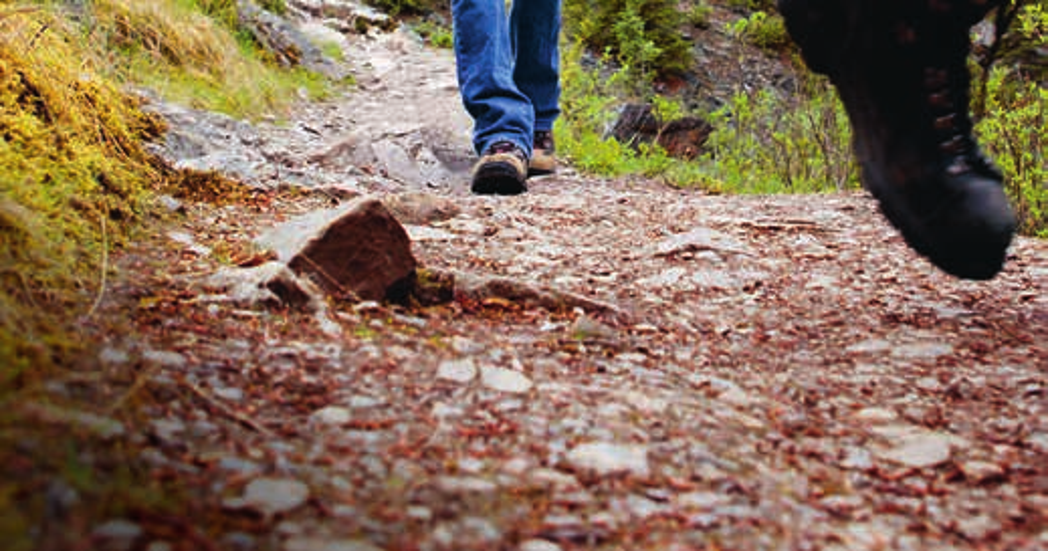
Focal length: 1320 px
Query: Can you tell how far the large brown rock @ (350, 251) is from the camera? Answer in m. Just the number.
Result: 1.91
